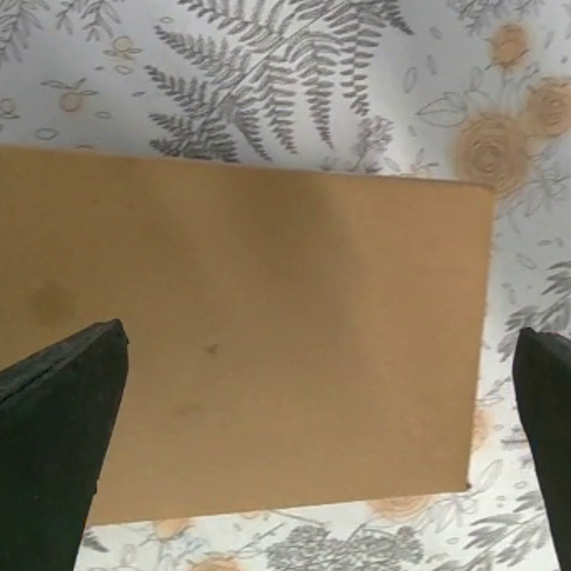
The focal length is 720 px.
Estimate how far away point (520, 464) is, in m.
0.387
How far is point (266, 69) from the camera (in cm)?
33.2
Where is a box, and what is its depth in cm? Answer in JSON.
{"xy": [291, 282], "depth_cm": 24.5}
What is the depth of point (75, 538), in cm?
12.7
